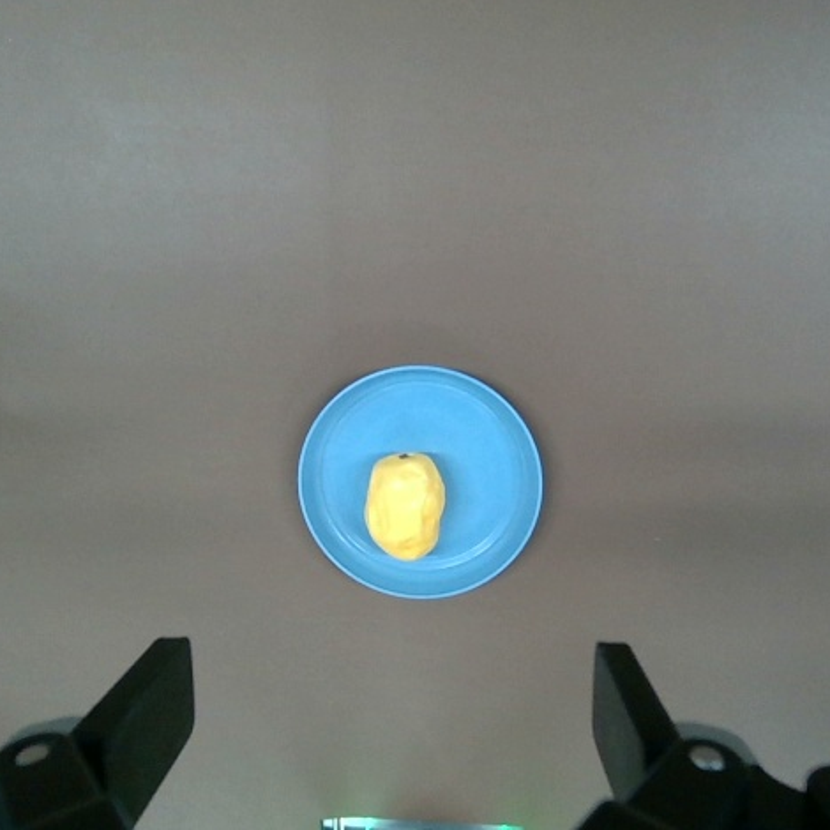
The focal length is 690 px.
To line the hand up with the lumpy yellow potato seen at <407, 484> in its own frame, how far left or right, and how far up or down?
The gripper should go 0.014 m left and 0.040 m down.
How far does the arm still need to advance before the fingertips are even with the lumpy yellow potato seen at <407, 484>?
That'd be 0.358 m.
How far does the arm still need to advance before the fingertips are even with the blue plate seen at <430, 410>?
That'd be 0.398 m.
